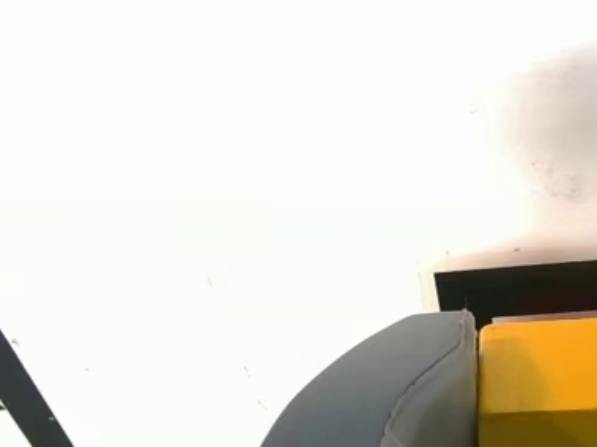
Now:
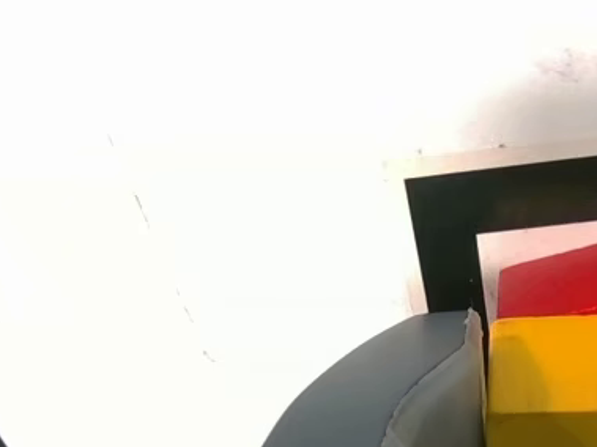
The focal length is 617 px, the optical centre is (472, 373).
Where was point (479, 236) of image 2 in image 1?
[495, 319]
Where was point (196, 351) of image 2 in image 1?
[252, 400]
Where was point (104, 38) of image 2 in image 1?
[190, 158]
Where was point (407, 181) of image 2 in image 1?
[436, 275]
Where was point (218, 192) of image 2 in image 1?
[276, 277]
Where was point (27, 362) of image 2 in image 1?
[109, 403]
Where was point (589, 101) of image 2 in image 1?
[592, 218]
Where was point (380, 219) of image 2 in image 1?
[412, 303]
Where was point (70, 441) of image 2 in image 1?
out of view
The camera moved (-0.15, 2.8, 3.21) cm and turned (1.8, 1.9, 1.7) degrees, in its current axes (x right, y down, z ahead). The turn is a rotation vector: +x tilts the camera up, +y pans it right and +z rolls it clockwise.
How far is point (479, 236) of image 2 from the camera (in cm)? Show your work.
In image 1: (495, 319)
Lens distortion: small
Without the rotation = (495, 319) rotated by (-1.8, -1.9, -1.7) degrees = (473, 338)
Parallax in y = 338 − 236 = 102 px
Pixels from centre = 338 − 373 = -35 px
Depth = (focal length × move down − pixels from centre × move ahead) / parallax = (617 × 2.8 − (-35) × 3.21) / 102 = (1727.6 − (-112.35)) / 102 = 1839.95 / 102 = 18.0 cm
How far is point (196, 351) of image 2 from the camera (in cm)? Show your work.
In image 1: (252, 400)
Lens distortion: small
Without the rotation = (252, 400) rotated by (-1.8, -1.9, -1.7) degrees = (229, 427)
Parallax in y = 427 − 351 = 76 px
Pixels from centre = 427 − 373 = 54 px
Depth = (focal length × move down − pixels from centre × move ahead) / parallax = (617 × 2.8 − 54 × 3.21) / 76 = (1727.6 − 173.34) / 76 = 1554.26 / 76 = 20.5 cm
